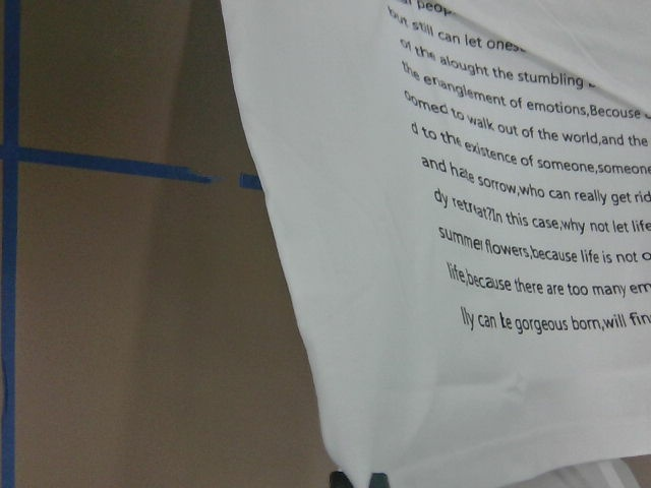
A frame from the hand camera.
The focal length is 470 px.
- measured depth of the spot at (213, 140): 33.8 centimeters
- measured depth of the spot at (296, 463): 38.3 centimeters
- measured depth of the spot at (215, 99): 33.3 centimeters
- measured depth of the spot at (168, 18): 31.9 centimeters
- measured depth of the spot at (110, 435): 35.7 centimeters
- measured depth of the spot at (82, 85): 32.0 centimeters
